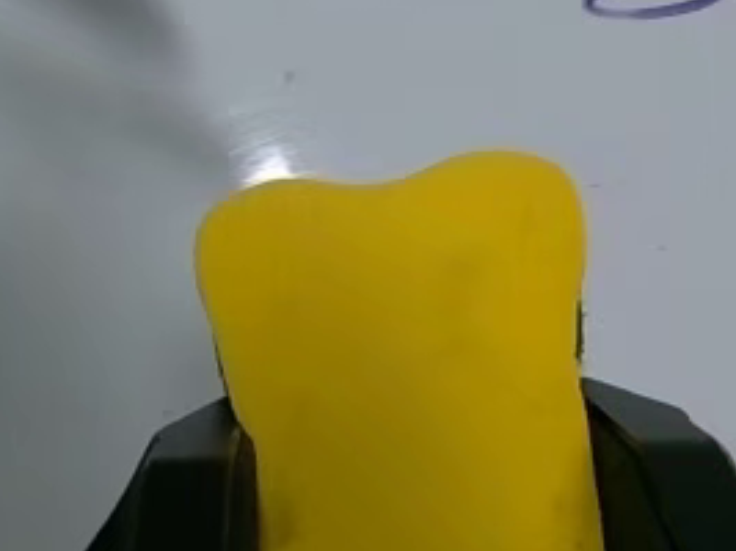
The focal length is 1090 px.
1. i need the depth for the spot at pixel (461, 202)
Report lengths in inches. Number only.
3.9
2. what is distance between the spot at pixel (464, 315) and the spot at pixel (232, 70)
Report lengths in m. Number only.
0.112
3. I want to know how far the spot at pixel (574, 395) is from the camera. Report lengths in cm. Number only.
8.8
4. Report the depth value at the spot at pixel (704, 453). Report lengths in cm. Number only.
8.0
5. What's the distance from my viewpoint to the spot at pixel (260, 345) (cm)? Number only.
9.2
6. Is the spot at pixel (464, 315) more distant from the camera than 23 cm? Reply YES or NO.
NO.
